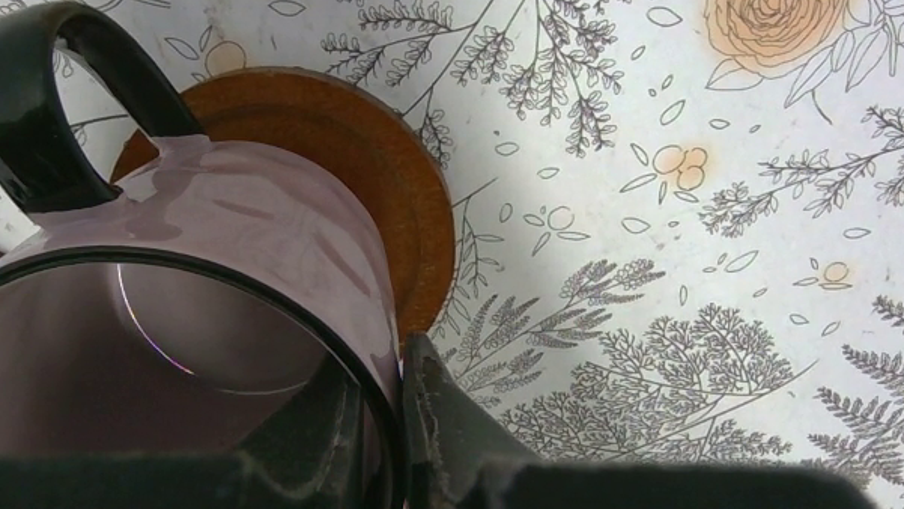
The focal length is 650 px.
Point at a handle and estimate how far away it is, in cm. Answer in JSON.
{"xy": [8, 92], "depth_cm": 9.6}
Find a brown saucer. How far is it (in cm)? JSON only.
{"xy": [295, 110], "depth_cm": 18.6}
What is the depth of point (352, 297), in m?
0.116
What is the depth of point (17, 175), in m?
0.100
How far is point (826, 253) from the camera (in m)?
0.210
